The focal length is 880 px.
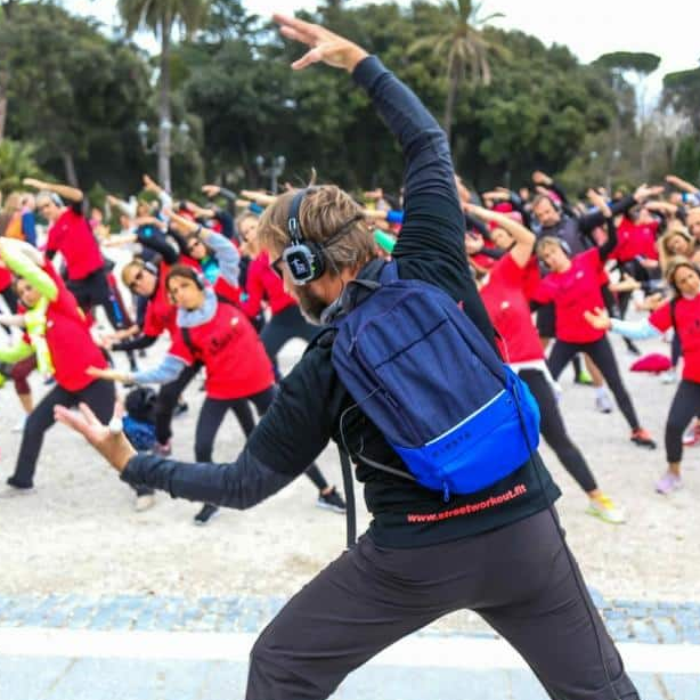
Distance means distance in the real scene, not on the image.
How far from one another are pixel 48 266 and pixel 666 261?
414 centimetres

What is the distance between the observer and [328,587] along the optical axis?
1986 millimetres

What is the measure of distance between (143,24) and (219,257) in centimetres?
3393

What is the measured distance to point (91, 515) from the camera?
526cm

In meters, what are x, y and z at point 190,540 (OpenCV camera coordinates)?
(-0.87, 1.05, 4.80)

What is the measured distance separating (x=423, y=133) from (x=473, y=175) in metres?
49.4

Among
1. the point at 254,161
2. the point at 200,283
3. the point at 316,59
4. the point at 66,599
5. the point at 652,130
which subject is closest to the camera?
the point at 316,59

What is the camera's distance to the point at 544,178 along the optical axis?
9.87m

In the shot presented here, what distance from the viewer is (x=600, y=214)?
22.0 feet

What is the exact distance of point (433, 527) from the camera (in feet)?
6.13

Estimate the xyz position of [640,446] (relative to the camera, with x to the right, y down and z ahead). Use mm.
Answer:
(2150, 714, 6504)

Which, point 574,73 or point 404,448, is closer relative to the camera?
point 404,448

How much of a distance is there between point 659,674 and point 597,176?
50559 millimetres

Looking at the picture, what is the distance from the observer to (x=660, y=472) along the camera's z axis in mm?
5906

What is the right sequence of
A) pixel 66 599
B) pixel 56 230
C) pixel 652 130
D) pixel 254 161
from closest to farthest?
pixel 66 599 → pixel 56 230 → pixel 652 130 → pixel 254 161

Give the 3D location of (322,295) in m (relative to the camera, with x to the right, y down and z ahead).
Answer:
(-0.06, -0.12, 2.01)

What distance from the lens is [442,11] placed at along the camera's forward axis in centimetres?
4377

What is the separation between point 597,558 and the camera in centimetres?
447

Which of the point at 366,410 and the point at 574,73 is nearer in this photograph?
the point at 366,410

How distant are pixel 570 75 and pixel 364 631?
170 feet

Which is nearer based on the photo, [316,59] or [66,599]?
[316,59]

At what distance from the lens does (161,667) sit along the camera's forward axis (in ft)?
10.8

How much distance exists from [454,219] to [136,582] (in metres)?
2.84
